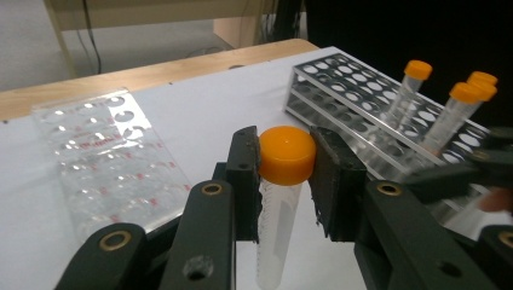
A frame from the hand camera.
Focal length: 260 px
- Please tell me the depth of the orange cap near column 287, row 144 as seen from the camera.
A. 4 centimetres B. 14 centimetres C. 6 centimetres D. 9 centimetres
- D
- Give me the width of the orange cap near column 287, row 144, please.
A. 4 centimetres B. 2 centimetres
- B
- Camera distance of the centrifuge tube near column 418, row 70?
A. 112 centimetres B. 25 centimetres C. 68 centimetres D. 42 centimetres
- B
